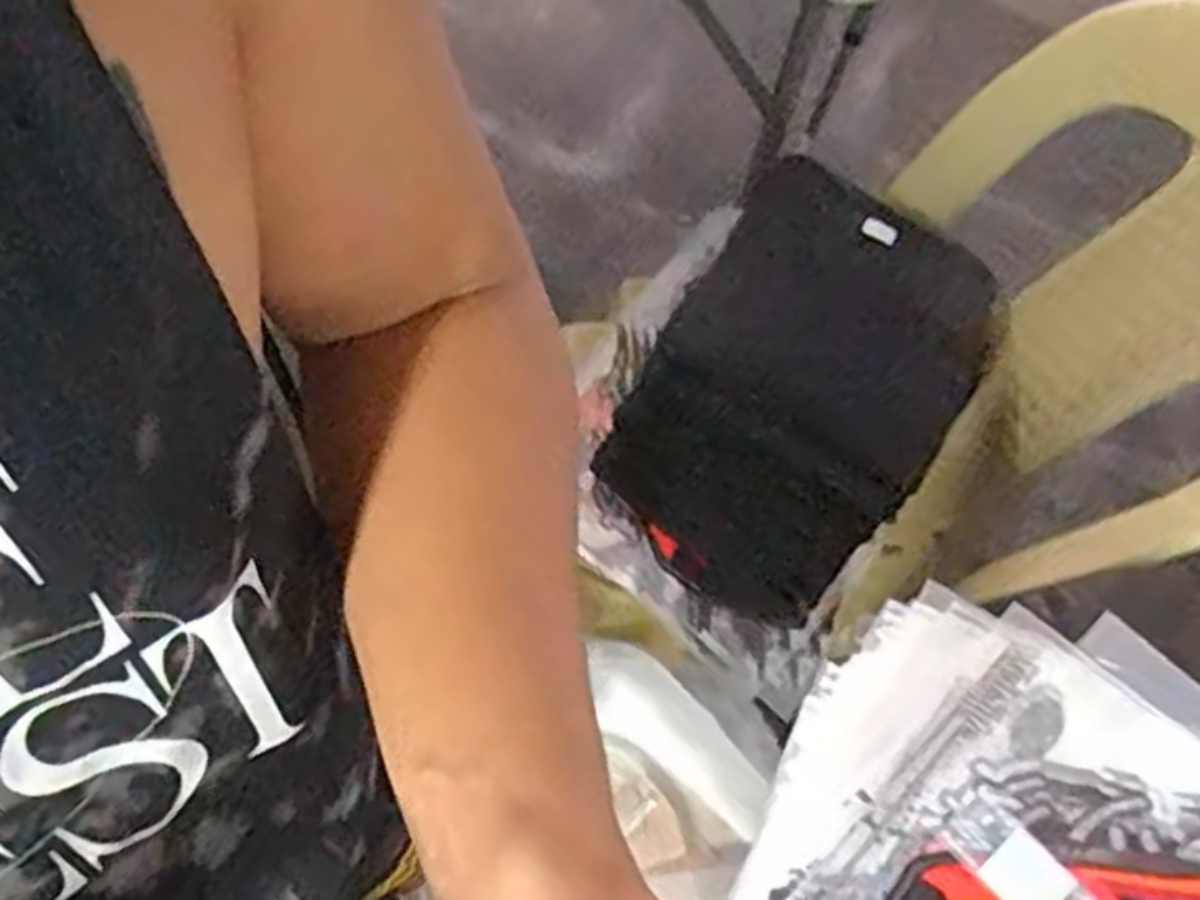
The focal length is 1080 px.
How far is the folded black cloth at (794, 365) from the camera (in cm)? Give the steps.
Edges: (901, 214), (680, 583)
Actual span ≈ 36.8 cm
Span in the image = √((901 − 680)² + (583 − 214)²) = 430 px
Depth = focal length × actual span / span in the image = 1080 × 36.8 / 430 = 92.4 cm
